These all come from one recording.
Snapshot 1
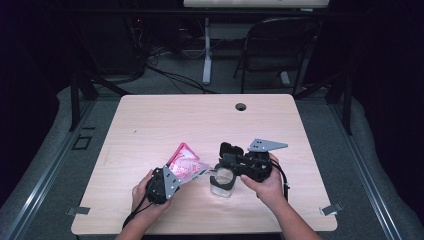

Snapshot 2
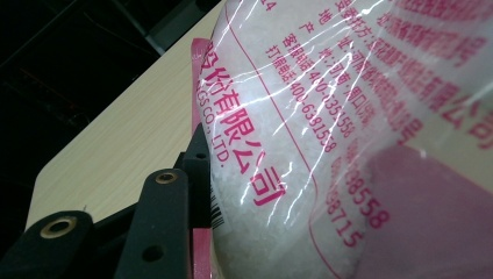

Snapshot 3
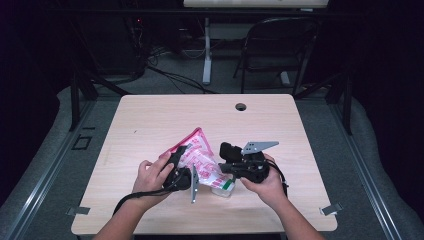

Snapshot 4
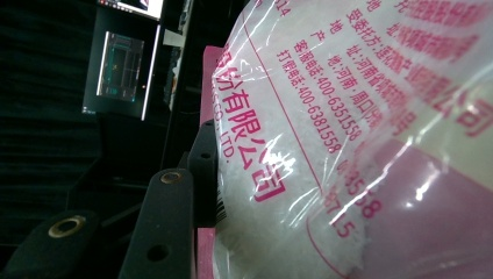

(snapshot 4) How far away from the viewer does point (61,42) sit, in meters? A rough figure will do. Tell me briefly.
Looks like 1.57 m.

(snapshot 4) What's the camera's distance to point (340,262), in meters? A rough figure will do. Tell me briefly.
Looks like 0.06 m.

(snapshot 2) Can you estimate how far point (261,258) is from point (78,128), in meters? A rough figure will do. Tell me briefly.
About 1.77 m, straight-line.

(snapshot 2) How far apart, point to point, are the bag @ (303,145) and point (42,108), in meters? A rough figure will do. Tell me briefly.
roughly 1.71 m

